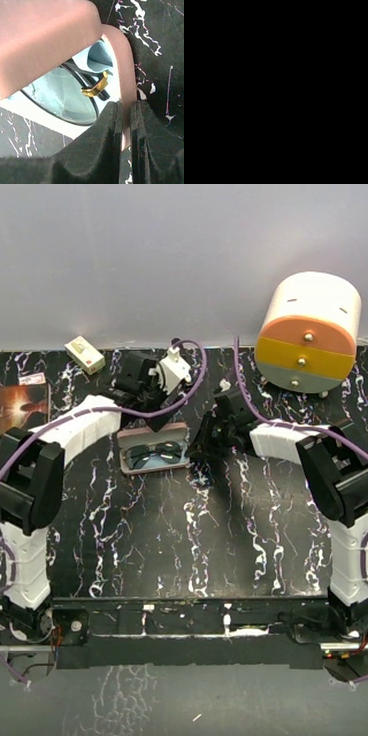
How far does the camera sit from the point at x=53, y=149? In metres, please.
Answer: 0.238
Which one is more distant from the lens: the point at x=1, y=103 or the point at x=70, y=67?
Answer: point at x=1, y=103
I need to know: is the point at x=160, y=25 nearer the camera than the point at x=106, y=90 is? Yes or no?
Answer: Yes
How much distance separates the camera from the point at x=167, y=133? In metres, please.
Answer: 0.094
